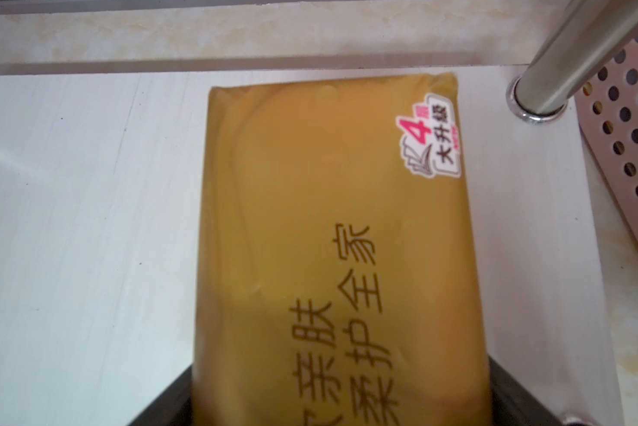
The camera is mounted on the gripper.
In this image, the chrome leg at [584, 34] sits on the gripper's right.
The forward distance from the fingertips along the tool axis to the chrome leg is 0.07 m.
Aligning the fingers with the chrome leg, as seen in the wrist camera, takes a vertical move of 0.09 m up.
